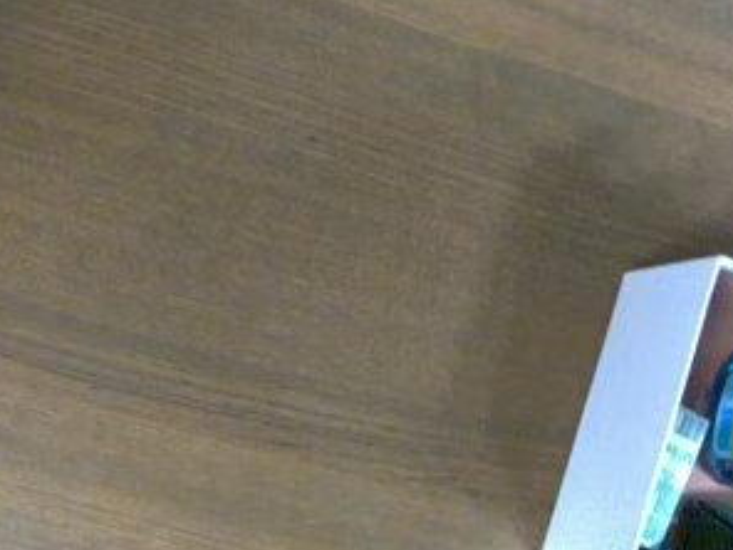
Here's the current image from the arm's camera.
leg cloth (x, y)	leg cloth not found
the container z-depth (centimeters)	45.5
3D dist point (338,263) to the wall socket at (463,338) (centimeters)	not in this picture
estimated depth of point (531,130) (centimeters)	52.7
